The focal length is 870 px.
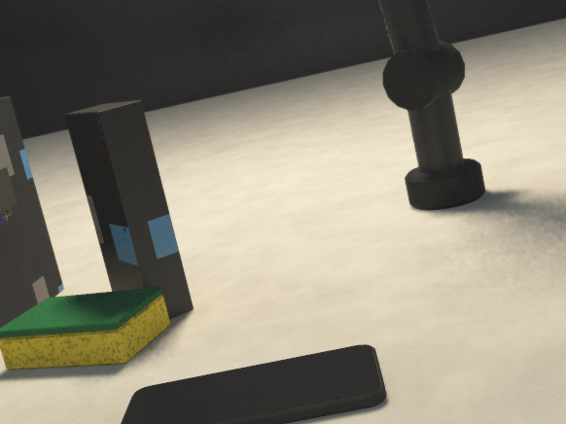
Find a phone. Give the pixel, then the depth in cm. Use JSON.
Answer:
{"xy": [252, 398], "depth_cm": 51.9}

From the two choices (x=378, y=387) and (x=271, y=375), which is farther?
(x=271, y=375)

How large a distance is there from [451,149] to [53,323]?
0.430 meters

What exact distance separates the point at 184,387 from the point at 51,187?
1.209 m

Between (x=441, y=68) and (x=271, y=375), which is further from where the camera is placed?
(x=441, y=68)

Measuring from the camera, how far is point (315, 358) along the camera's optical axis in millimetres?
557

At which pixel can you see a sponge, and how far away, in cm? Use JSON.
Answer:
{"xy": [84, 330], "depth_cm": 64.6}

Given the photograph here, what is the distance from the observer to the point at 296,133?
1653 mm

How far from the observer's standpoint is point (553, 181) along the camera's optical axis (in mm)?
890

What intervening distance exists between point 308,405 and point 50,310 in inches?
11.52

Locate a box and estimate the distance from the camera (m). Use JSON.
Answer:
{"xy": [128, 201], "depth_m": 0.697}

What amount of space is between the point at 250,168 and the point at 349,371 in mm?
871

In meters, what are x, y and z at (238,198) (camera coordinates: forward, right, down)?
(1.160, -0.059, -0.017)

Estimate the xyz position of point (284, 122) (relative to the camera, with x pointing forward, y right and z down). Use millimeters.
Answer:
(1872, 3, -193)

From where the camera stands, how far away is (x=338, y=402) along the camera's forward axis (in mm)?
492

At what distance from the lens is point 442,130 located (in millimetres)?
872

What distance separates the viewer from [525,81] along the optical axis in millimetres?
1653

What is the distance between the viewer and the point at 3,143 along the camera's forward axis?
82.3 centimetres

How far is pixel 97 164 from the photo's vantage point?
714mm
